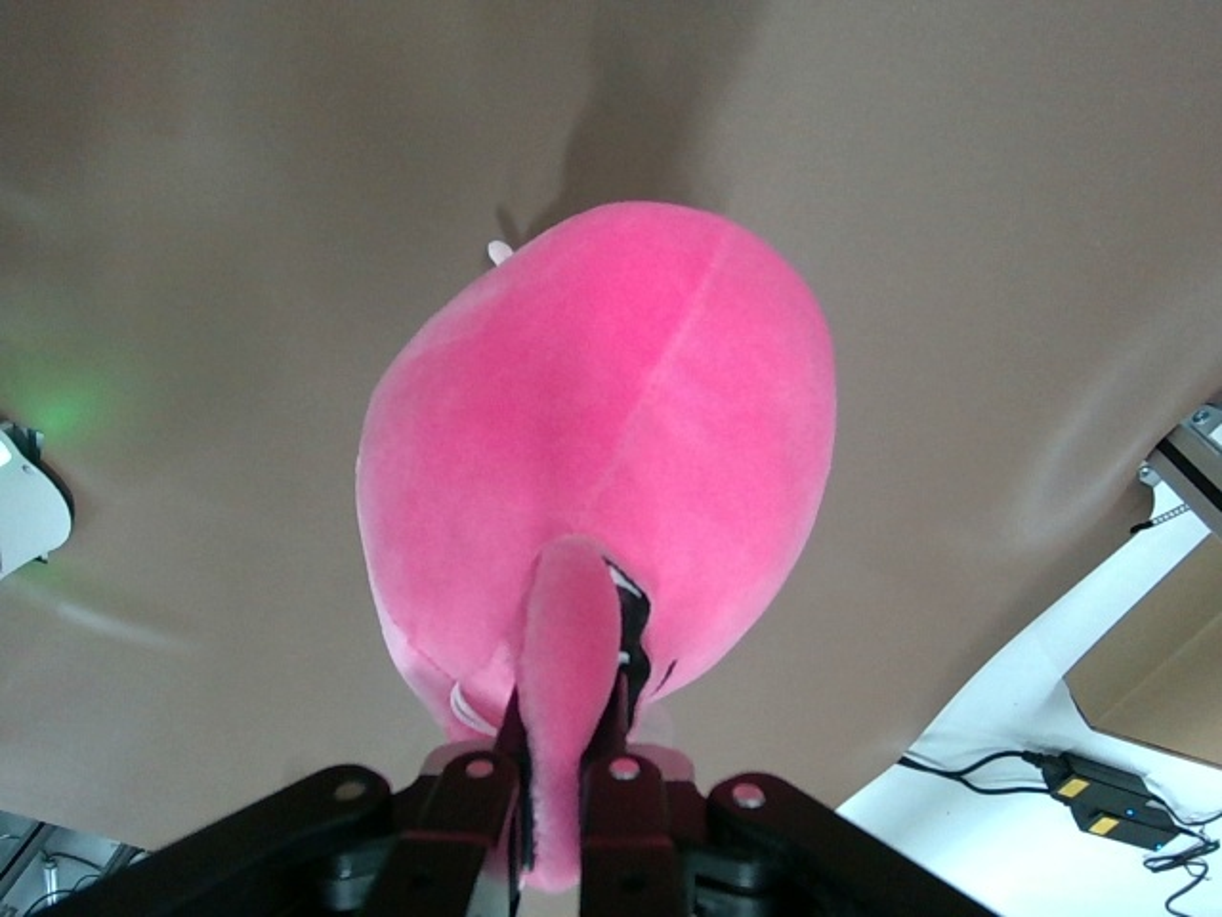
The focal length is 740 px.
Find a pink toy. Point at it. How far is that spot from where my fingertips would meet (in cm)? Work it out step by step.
Where the fingertips would meet: at (570, 746), depth ~ 16.4 cm
Pink toy: at (617, 400), depth ~ 18.8 cm
Ahead = object depth - fingertip depth = 18.8 - 16.4 = 2.4 cm
Right of the fingertips ~ 1.1 cm
Down from the fingertips ~ -7.9 cm
Straight-line distance = sqrt(ahead**2 + right**2 + down**2) = sqrt(2.4**2 + 1.1**2 + (-7.9)**2) = 8.3 cm
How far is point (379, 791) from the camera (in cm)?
11.3
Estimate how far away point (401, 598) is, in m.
0.174
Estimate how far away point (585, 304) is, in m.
0.205
